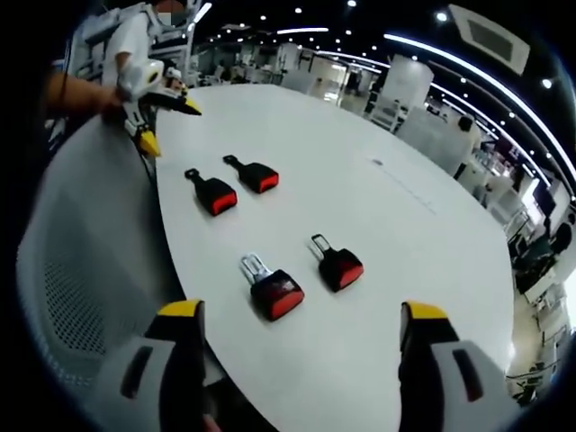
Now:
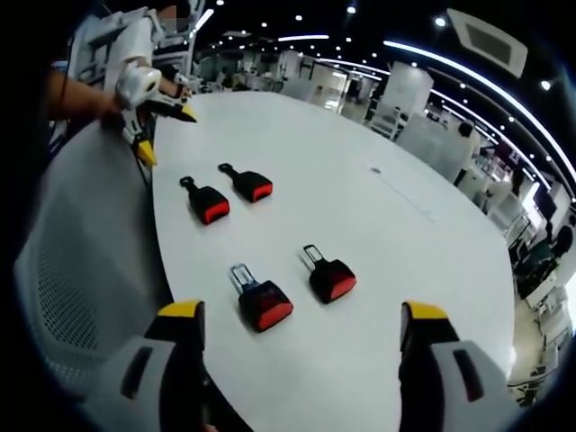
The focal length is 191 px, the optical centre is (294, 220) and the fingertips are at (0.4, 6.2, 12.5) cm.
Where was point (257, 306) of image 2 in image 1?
[269, 295]
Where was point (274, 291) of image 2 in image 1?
[285, 280]
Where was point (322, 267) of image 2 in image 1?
[330, 256]
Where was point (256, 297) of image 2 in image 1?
[267, 287]
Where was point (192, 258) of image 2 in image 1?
[201, 250]
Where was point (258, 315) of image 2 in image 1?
[270, 304]
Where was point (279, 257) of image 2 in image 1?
[288, 247]
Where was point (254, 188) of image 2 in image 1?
[260, 179]
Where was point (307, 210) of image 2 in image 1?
[313, 200]
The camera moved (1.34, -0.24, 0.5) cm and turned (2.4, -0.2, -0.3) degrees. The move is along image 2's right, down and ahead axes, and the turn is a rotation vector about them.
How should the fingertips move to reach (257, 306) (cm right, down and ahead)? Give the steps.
Same point in image 1: (269, 295)
Lens distortion: too large to triangulate
Depth ~ 18.4 cm
Right of the camera ~ -3.9 cm
Down from the camera ~ 9.0 cm
Offset = (right, down, depth) - fingertips = (-3.9, 9.0, 18.4) - (0.4, 6.2, 12.5) = (-4.3, 2.8, 5.9) cm
Between the fingers? no
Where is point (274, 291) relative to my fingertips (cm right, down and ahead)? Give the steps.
Same point in image 1: (285, 280)
Lens distortion: too large to triangulate
Depth ~ 19.9 cm
Right of the camera ~ -2.2 cm
Down from the camera ~ 7.8 cm
Offset = (right, down, depth) - fingertips = (-2.2, 7.8, 19.9) - (0.4, 6.2, 12.5) = (-2.6, 1.6, 7.4) cm
Between the fingers? no
